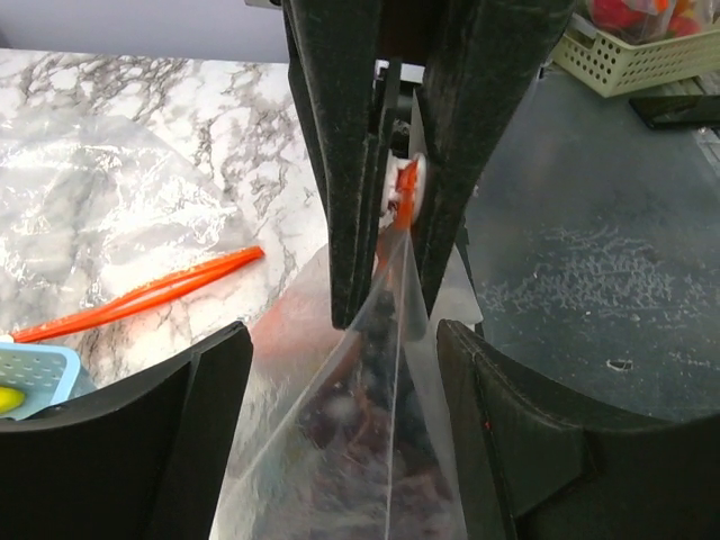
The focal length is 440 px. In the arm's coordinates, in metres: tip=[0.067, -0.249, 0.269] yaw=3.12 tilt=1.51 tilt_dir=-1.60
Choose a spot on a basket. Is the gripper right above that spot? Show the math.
Basket: at (48, 374)
Where the gripper would land: (342, 330)
Offset right in the image ≈ -0.233 m
Offset up in the image ≈ 0.073 m, ignoring height (the point only appears below the landing spot because of the viewpoint)
Image right, in the arm's axes = (cos(yaw), sin(yaw)) = (cos(3.12), sin(3.12)) = (-1.000, 0.022)
Image up, in the arm's axes = (-sin(yaw), cos(yaw)) = (-0.022, -1.000)
Move = offset right · image right + offset up · image up = -0.233 · (-1.000, 0.022) + 0.073 · (-0.022, -1.000) = (0.231, -0.078) m
New position = tip + move = (0.067, -0.249) + (0.231, -0.078) = (0.298, -0.327) m
Distance to move = √(0.231² + (-0.078)²) = 0.244 m
Lined up (within 0.02 m)? 0.244 ≥ 0.02, so no
